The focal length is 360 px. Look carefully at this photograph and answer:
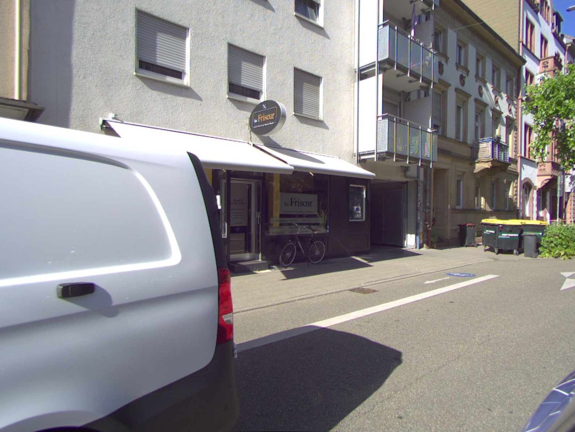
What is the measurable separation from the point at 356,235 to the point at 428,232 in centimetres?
479

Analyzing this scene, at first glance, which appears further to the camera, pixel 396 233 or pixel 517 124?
pixel 517 124

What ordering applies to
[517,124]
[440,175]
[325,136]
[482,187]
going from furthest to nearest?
1. [517,124]
2. [482,187]
3. [440,175]
4. [325,136]

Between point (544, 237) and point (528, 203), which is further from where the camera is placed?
point (528, 203)

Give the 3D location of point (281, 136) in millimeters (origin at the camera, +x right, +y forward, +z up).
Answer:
(-149, 9984, 2146)

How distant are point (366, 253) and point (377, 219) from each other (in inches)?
167

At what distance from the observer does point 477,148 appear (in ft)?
60.3

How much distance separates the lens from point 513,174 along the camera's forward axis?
22459 mm

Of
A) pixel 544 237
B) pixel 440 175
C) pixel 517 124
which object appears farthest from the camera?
pixel 517 124

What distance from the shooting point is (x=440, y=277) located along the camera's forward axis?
9137 mm

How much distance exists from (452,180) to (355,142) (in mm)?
7155

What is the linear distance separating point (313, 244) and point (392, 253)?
417 cm

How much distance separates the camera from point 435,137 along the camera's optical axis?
13.1m

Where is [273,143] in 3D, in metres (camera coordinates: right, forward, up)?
(-0.37, 9.82, 1.92)

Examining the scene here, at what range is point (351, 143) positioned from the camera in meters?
12.0

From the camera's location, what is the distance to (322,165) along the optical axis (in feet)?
29.1

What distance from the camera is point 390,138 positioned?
36.5 ft

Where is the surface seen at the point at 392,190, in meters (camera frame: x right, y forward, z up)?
(4.64, 15.78, 1.07)

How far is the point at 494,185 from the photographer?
66.9ft

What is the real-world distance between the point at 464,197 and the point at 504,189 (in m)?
5.10

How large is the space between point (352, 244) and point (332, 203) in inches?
64.6

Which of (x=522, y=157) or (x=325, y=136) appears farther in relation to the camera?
(x=522, y=157)

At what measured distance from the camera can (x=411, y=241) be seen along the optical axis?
15136 millimetres
